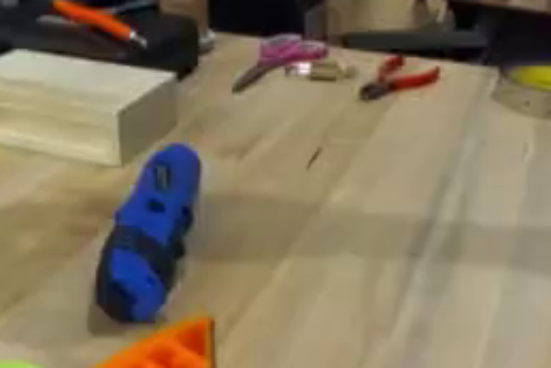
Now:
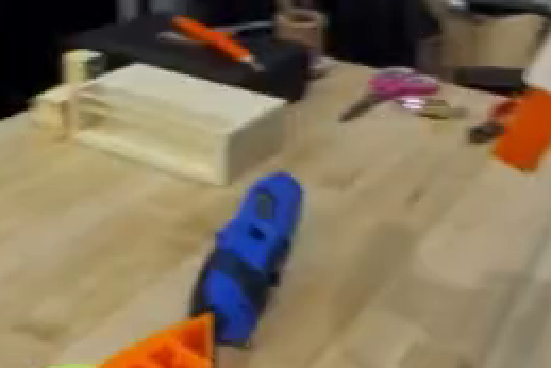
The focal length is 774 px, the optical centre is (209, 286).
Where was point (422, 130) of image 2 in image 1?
[314, 93]
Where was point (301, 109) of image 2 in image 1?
[192, 82]
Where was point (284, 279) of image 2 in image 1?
[188, 250]
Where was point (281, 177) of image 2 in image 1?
[178, 150]
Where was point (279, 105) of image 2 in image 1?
[170, 79]
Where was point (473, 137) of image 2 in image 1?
[364, 95]
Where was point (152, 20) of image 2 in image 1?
[32, 4]
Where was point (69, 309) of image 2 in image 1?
out of view
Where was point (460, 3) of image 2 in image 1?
out of view
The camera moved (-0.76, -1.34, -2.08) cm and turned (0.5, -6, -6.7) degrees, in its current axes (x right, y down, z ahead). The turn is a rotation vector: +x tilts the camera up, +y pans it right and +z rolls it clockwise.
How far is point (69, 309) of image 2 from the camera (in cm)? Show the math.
Match in image 1: out of view, so can't triangulate
Depth ≈ 53.3 cm
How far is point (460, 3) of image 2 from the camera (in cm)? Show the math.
Match in image 1: out of view, so can't triangulate
Depth ≈ 157.5 cm
